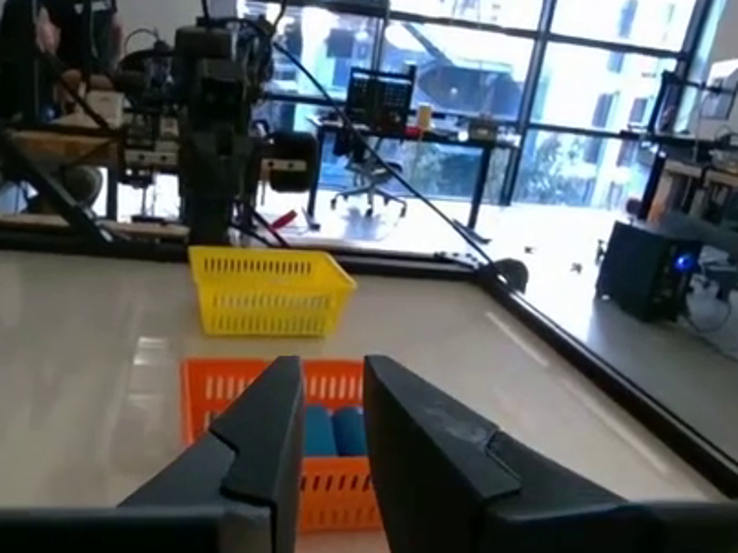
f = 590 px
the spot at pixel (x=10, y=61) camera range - 1778 millimetres.
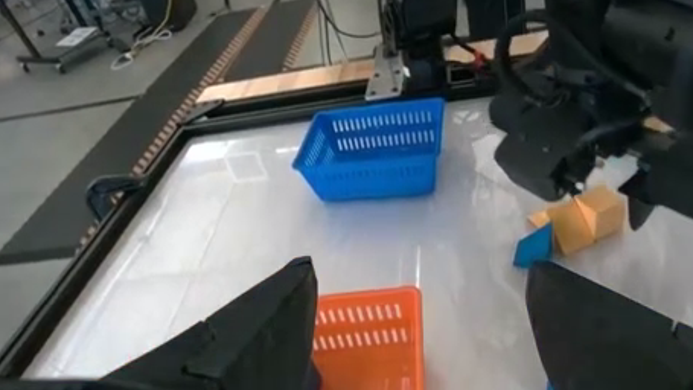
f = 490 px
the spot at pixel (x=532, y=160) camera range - 310 millimetres.
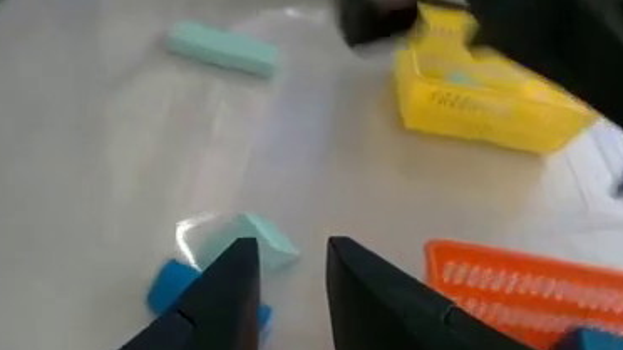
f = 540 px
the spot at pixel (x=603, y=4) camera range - 165 millimetres.
